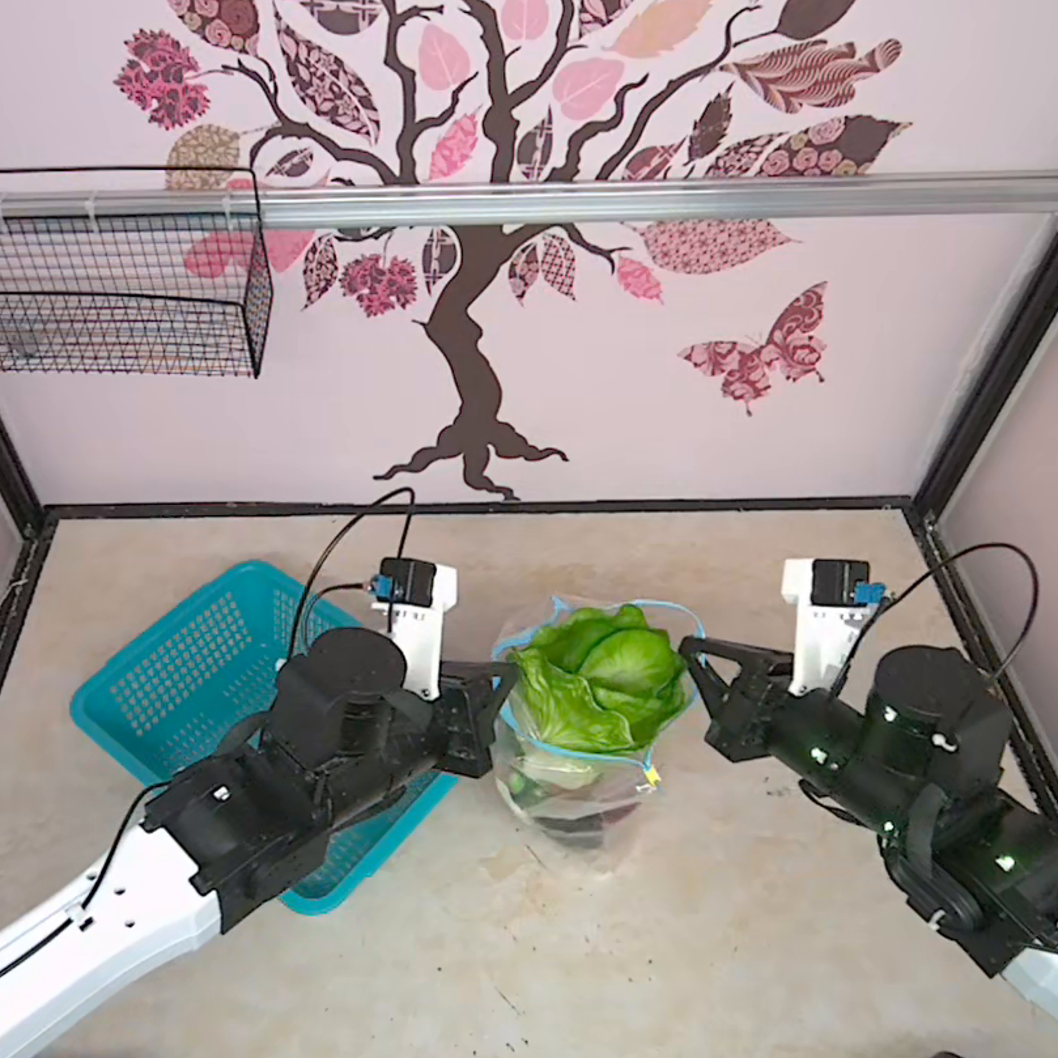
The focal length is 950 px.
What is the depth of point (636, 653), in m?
0.72
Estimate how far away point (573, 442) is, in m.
1.23
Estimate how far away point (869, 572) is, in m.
0.62
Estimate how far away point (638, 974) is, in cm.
86.6
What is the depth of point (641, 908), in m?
0.91
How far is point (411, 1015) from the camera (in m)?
0.84
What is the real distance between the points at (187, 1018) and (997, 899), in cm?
66.2
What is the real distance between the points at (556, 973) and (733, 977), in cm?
16.3
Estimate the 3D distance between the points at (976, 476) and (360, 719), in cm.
100.6
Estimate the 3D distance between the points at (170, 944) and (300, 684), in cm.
15.0
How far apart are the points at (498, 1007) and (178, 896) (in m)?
0.46
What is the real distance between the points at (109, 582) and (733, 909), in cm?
80.2
